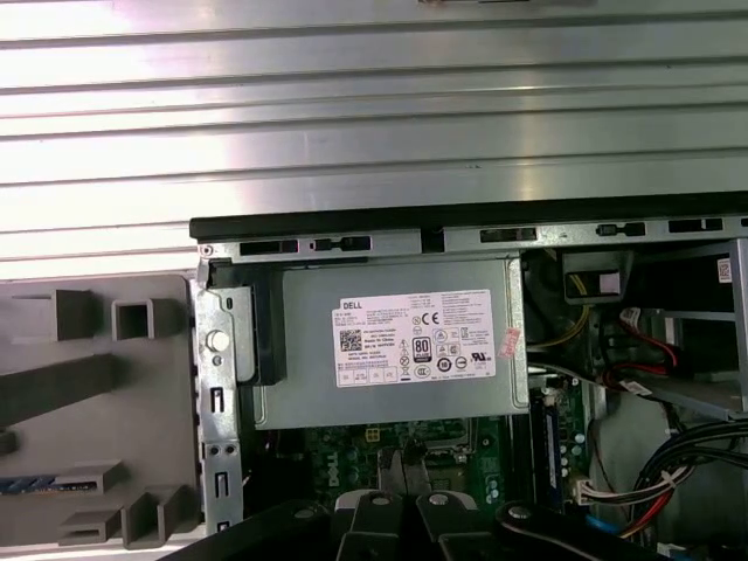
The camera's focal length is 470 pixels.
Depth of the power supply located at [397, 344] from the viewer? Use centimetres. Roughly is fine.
approximately 22 cm
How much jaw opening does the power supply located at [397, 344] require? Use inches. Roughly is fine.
approximately 3 in
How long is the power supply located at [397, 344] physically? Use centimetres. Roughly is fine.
approximately 11 cm
